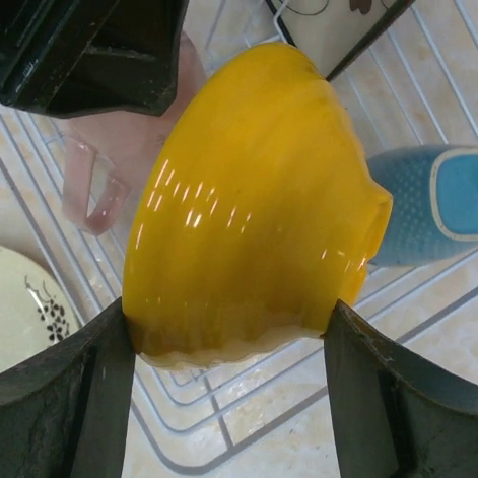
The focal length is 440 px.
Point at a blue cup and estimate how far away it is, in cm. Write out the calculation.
Location: (447, 182)
Edges: (445, 146), (448, 257)
Size in the image = sqrt((448 - 445)**2 + (257 - 146)**2) = 111 px
Physical size ~ 6.1 cm
Distance = focal length * physical size / size in the image = 440 * 6.1 / 111 = 24.2 cm
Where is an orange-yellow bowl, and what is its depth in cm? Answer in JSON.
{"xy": [262, 218], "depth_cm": 11.8}
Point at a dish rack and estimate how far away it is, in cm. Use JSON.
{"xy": [426, 91], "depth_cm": 37.5}
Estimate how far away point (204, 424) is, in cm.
32.2
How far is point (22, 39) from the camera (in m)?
0.106
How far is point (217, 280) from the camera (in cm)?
11.8
